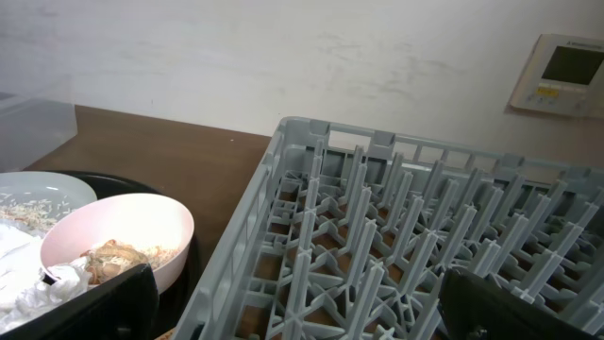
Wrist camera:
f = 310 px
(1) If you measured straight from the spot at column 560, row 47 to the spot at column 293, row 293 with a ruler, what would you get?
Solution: 59.3 centimetres
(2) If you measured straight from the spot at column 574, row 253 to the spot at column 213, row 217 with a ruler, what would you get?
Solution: 47.5 centimetres
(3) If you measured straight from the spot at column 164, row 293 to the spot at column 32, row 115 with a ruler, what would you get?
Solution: 34.3 centimetres
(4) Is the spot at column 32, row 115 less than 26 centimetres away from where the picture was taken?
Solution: no
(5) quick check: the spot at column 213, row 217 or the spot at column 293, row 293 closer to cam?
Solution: the spot at column 293, row 293
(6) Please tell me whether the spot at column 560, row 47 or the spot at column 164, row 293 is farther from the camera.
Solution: the spot at column 560, row 47
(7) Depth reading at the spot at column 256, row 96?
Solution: 60.0 centimetres
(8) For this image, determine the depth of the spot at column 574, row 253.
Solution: 40.1 centimetres
